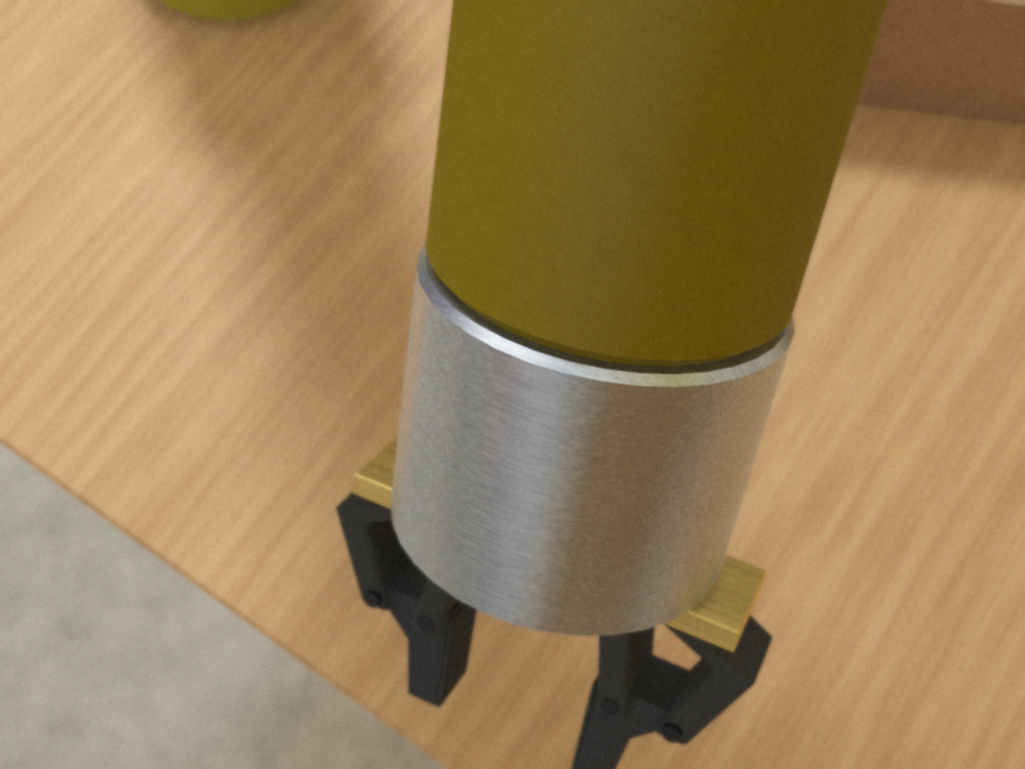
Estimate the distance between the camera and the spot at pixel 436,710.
41.4 centimeters
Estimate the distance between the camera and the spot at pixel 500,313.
20.0 centimeters
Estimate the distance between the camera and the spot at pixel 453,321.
20.8 centimeters
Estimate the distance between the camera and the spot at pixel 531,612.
22.6 centimeters
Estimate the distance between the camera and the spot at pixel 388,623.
42.4 centimeters
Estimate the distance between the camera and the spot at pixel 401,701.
41.5 centimeters
